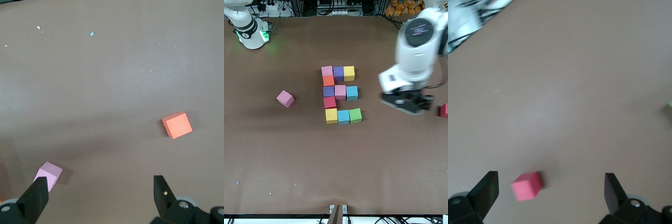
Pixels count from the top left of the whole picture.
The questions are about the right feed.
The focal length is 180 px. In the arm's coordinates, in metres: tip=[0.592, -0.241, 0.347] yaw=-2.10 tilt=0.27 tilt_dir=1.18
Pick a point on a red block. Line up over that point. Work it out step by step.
Red block: at (527, 186)
Where the gripper would land: (594, 120)
Error right in the picture ≈ -0.190 m
Error up in the picture ≈ -0.194 m
Picture right, in the arm's axes = (cos(yaw), sin(yaw)) = (cos(-2.10), sin(-2.10)) = (-0.505, -0.863)
Picture up, in the arm's axes = (-sin(yaw), cos(yaw)) = (0.863, -0.505)
Move = error right · picture right + error up · picture up = -0.190 · (-0.505, -0.863) + (-0.194) · (0.863, -0.505) = (-0.071, 0.262) m
Goal = tip + move = (0.592, -0.241) + (-0.071, 0.262) = (0.521, 0.021) m
Length of the move = √((-0.071)² + 0.262²) = 0.271 m
Already lined up (within 0.02 m)? 0.271 ≥ 0.02, so no
